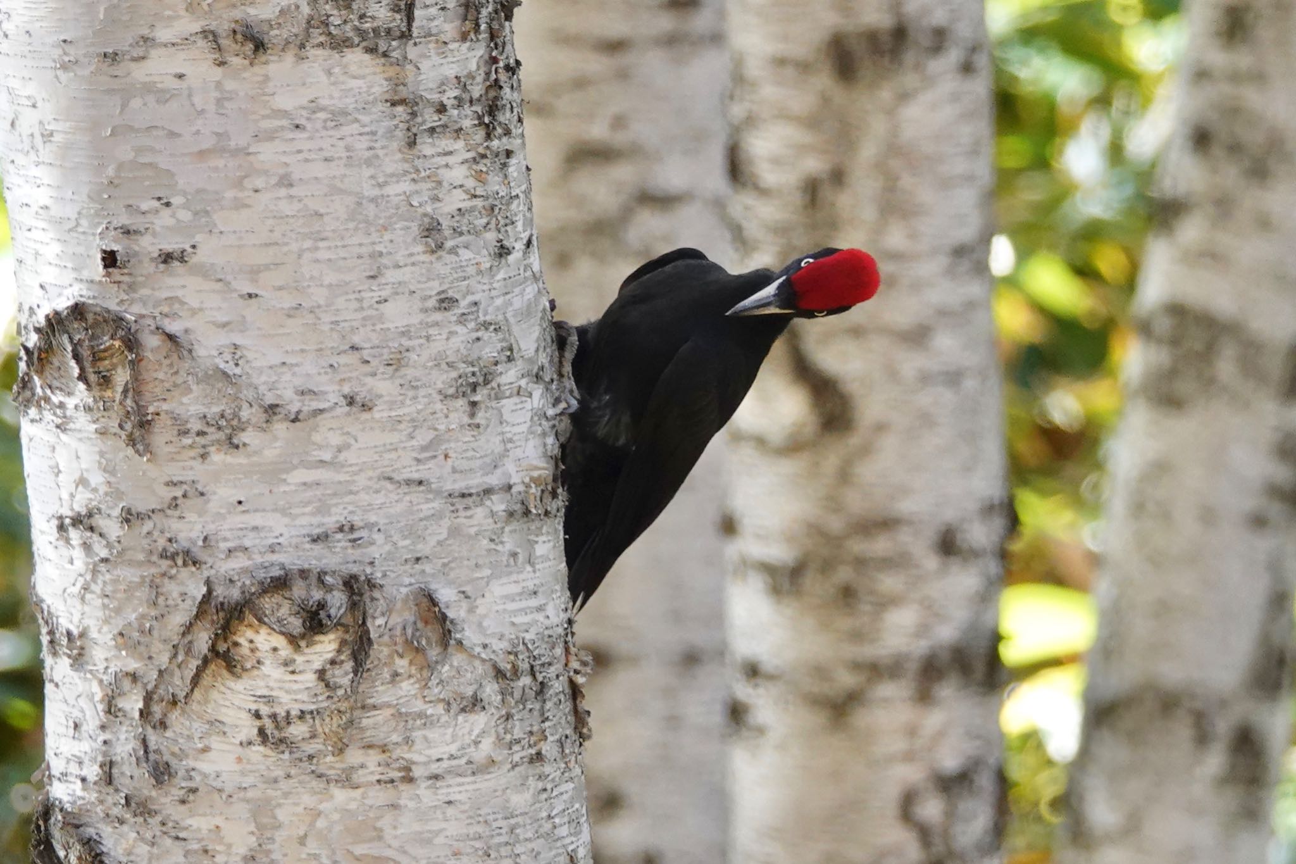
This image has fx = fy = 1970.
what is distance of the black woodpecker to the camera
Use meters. Around 1.191 meters.
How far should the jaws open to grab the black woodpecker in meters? Around 0.103 meters.
